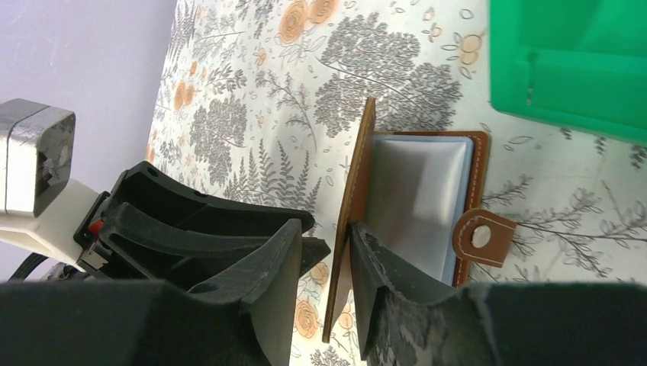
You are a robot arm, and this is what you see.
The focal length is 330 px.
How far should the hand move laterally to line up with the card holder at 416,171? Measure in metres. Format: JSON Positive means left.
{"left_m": -0.053}

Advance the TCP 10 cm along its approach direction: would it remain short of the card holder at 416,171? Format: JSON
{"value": false}

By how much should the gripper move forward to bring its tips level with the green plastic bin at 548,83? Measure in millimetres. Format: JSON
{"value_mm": 17}

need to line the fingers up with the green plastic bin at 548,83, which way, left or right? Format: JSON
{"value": "right"}

